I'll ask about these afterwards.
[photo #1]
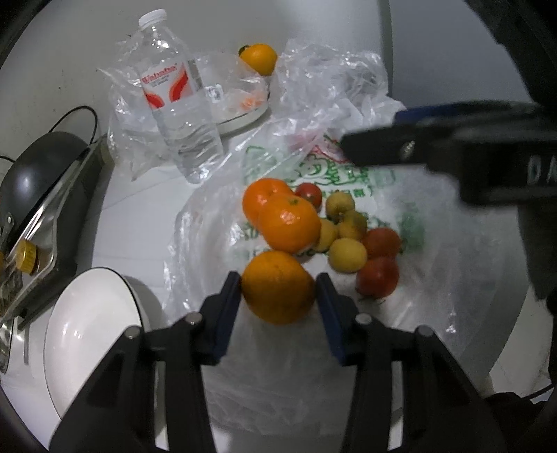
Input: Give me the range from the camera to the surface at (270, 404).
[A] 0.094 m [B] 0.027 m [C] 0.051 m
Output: A
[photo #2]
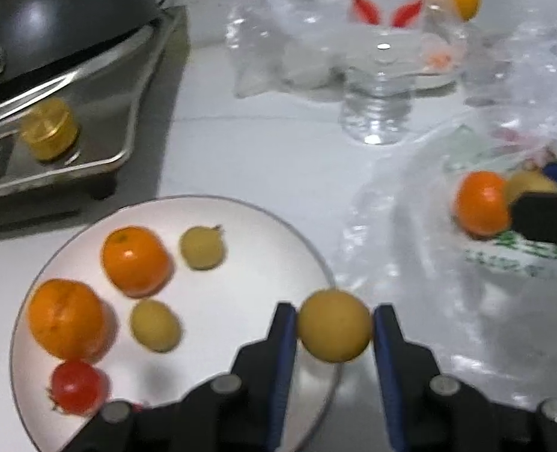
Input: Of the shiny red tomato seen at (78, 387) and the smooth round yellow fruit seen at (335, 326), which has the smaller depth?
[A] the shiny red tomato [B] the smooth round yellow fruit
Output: B
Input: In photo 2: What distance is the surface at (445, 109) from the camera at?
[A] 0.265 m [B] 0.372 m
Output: B
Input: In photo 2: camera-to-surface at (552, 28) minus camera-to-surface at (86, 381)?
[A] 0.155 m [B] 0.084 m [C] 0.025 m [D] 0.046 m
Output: B
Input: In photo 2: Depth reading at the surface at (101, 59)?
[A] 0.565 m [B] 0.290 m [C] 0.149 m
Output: B
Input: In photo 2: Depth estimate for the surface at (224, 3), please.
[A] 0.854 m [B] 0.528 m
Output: B
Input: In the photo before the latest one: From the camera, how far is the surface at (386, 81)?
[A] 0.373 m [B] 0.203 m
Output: B
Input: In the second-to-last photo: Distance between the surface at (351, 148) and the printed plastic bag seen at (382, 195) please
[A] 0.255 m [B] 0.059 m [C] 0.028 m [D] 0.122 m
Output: D
